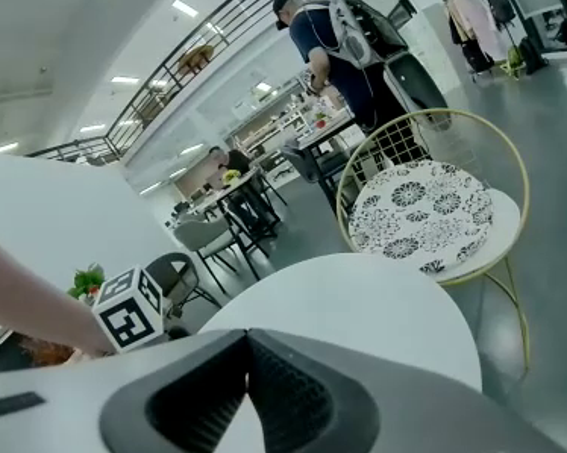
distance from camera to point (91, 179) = 263.6 cm
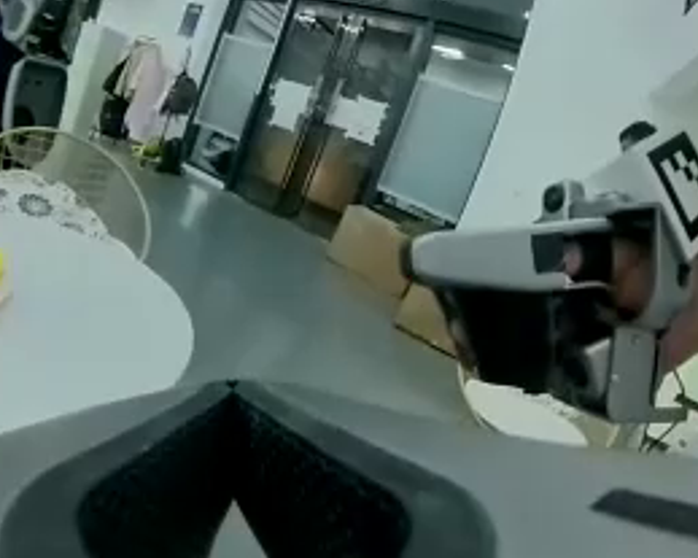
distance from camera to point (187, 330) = 55.2 cm
